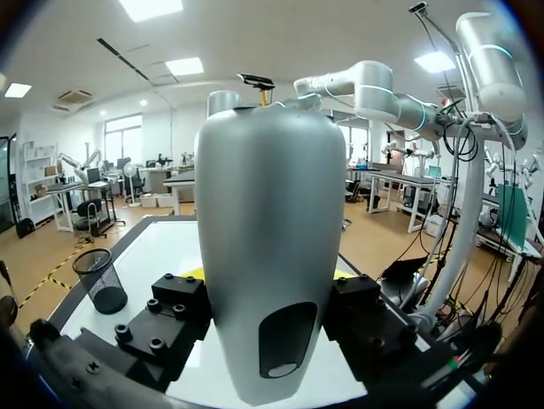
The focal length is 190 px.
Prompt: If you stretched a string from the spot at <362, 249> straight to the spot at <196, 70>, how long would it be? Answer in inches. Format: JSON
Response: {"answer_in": 150.5}

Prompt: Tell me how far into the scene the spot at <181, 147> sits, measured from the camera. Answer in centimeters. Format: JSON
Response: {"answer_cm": 462.6}

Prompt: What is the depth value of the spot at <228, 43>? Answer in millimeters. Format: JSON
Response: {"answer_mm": 1815}

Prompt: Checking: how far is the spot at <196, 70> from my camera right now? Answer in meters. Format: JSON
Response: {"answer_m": 2.527}

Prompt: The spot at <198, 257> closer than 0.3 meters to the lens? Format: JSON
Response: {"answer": false}

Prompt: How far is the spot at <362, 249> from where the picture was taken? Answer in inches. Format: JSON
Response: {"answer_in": 75.8}

